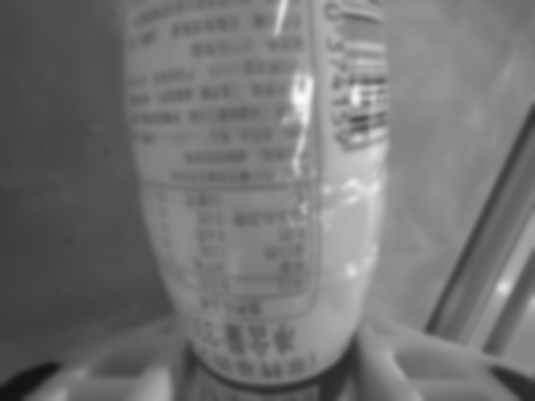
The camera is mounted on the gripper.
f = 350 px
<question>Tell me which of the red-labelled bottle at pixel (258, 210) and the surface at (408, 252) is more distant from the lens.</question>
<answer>the surface at (408, 252)</answer>
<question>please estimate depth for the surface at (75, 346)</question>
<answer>10.5 centimeters</answer>
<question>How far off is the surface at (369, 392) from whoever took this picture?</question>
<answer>6.6 centimeters</answer>
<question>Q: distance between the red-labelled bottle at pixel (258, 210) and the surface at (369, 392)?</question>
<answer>4.2 centimeters</answer>
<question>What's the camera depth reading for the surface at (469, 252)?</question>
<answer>12.8 centimeters</answer>
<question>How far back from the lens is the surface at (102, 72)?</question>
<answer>9.5 centimeters</answer>
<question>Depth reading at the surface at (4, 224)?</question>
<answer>9.6 centimeters</answer>
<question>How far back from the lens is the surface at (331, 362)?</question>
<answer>7.0 centimeters</answer>
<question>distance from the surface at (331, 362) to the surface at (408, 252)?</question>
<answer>6.5 centimeters</answer>
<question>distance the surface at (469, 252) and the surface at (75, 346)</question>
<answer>13.7 centimeters</answer>
